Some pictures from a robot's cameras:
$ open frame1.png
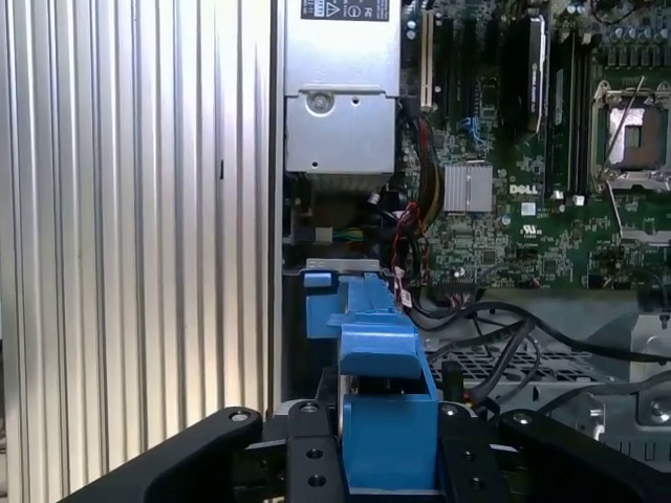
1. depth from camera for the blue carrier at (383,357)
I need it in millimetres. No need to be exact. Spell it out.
one hundred two millimetres
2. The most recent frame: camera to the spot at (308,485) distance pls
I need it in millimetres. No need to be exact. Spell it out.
eighty millimetres
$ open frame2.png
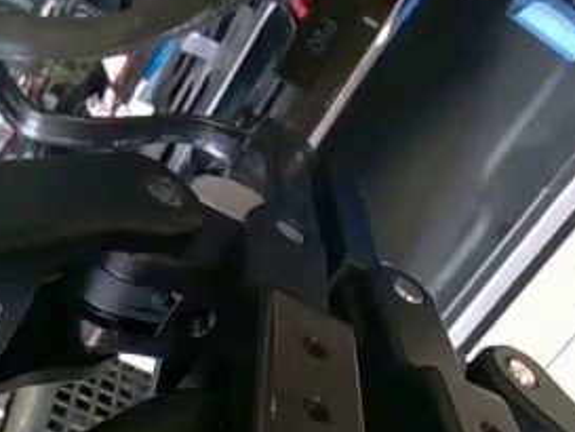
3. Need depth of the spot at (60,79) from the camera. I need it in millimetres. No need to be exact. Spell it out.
two hundred ninety-four millimetres
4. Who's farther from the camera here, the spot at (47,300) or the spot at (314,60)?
the spot at (314,60)
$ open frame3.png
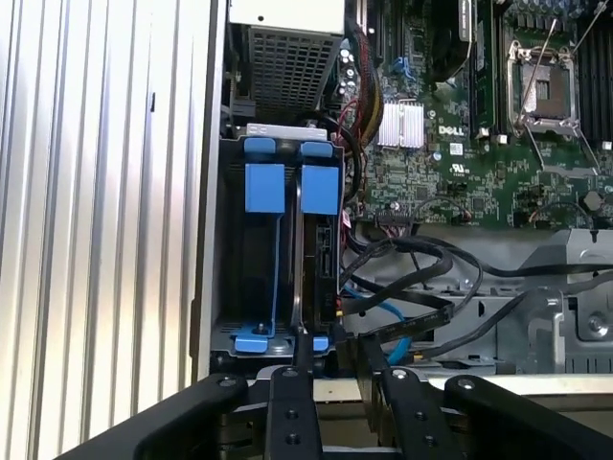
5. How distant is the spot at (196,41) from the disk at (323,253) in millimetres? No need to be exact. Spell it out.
two hundred eighty-five millimetres
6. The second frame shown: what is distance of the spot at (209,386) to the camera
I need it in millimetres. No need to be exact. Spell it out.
ninety-five millimetres
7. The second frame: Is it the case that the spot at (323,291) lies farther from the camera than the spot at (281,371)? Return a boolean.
true
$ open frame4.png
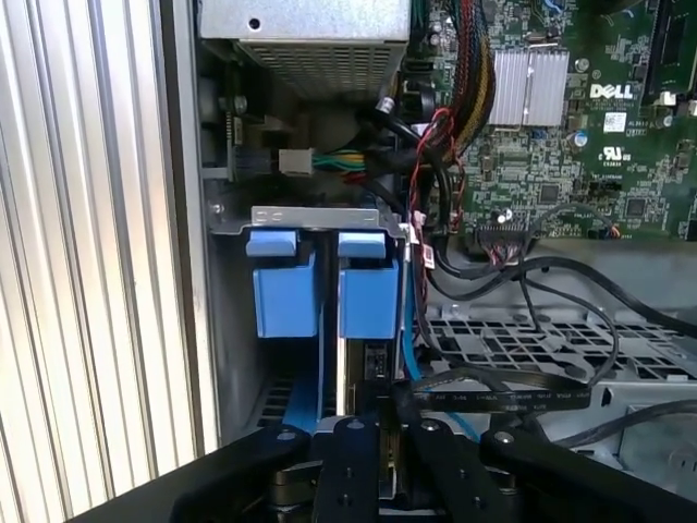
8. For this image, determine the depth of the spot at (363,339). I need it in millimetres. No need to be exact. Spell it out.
one hundred sixty-two millimetres
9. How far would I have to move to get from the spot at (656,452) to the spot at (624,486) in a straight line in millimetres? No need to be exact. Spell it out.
one hundred sixty-seven millimetres
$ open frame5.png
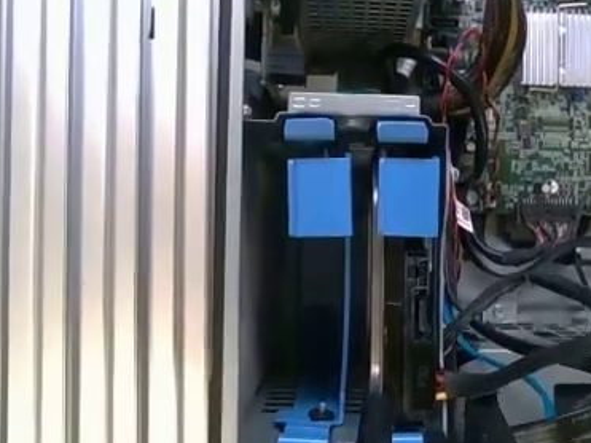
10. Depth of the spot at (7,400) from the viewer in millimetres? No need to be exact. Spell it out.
three hundred seventy-five millimetres
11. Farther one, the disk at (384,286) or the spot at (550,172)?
the spot at (550,172)
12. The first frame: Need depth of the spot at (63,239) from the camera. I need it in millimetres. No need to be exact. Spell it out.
four hundred three millimetres
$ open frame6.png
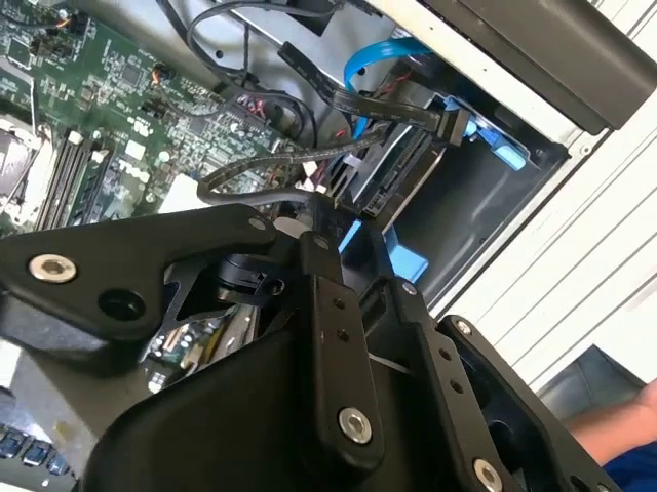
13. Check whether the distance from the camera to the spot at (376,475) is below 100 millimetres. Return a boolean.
true
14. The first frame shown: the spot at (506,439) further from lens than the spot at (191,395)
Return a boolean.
false
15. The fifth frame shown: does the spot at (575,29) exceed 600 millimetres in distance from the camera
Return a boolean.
false
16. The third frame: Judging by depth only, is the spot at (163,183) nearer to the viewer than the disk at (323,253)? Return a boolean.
false
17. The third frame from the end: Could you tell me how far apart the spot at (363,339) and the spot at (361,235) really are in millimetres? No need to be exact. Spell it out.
forty-one millimetres
